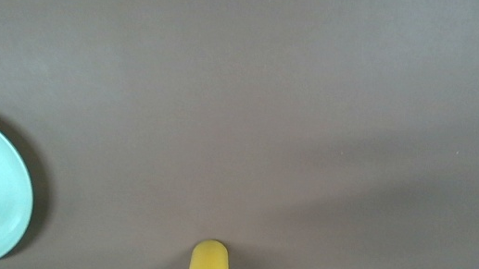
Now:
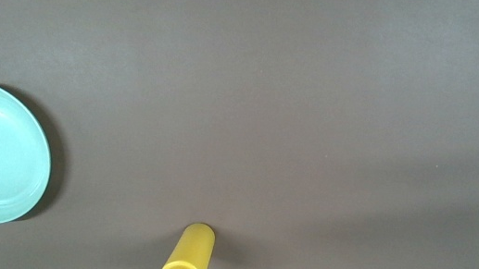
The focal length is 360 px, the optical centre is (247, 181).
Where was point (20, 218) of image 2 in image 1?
[3, 257]
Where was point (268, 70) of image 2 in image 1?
[272, 63]
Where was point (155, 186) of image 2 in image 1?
[156, 204]
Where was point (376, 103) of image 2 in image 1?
[392, 91]
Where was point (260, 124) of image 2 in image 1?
[269, 124]
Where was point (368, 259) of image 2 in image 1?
[393, 258]
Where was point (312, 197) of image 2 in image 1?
[331, 198]
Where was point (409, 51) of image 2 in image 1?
[423, 31]
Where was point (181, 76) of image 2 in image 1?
[175, 77]
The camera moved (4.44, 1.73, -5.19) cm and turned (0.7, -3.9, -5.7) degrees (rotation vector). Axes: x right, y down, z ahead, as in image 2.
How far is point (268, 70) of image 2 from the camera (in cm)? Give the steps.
Match in image 1: (272, 63)
Lens distortion: small
Without the rotation = (272, 63) rotated by (-0.7, 3.9, 5.7) degrees = (308, 71)
Disparity in x = 308 - 268 = 40 px
Pixels from centre = 308 - 247 = 61 px
Depth = (focal length · move right - pixels from centre · move ahead) / disparity = (360 · 4.44 - 61 · (-5.19)) / 40 = (1598.4 - (-316.59)) / 40 = 1914.99 / 40 = 47.9 cm
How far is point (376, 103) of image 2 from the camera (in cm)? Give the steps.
Match in image 1: (392, 91)
Lens distortion: small
Without the rotation = (392, 91) rotated by (-0.7, 3.9, 5.7) degrees = (429, 109)
Disparity in x = 429 - 376 = 53 px
Pixels from centre = 429 - 247 = 182 px
Depth = (focal length · move right - pixels from centre · move ahead) / disparity = (360 · 4.44 - 182 · (-5.19)) / 53 = (1598.4 - (-944.58)) / 53 = 2542.98 / 53 = 48.0 cm
